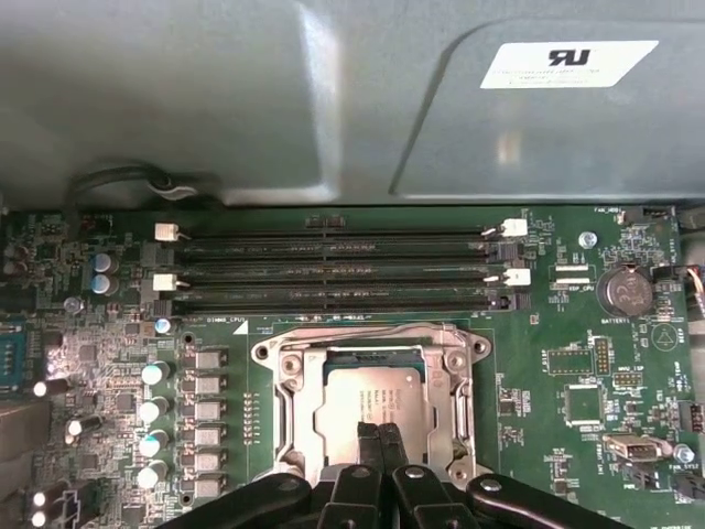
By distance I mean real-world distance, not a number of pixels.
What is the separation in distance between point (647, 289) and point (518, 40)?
0.15m

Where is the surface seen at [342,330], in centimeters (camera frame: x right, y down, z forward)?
(-0.5, 2.6, 18.8)

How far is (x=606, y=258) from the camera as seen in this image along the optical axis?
19.7 centimetres

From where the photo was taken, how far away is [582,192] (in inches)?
7.36

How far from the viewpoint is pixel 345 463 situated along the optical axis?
0.572 ft

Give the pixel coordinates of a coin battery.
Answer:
(626,292)

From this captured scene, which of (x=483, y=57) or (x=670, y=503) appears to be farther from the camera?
(x=670, y=503)

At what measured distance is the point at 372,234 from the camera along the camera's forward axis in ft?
0.63

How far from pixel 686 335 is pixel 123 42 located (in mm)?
237

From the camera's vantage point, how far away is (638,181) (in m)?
0.17

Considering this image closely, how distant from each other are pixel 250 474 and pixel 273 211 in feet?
0.37

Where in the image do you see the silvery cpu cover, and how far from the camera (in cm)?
(370, 407), 17.9 cm

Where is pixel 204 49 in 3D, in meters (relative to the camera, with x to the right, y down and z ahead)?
(-0.031, -0.046, 0.090)

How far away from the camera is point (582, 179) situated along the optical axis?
0.17 metres

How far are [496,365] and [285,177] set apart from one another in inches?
4.71

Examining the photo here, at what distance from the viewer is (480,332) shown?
19.1 centimetres

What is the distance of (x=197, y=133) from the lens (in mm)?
130

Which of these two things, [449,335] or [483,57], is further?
[449,335]
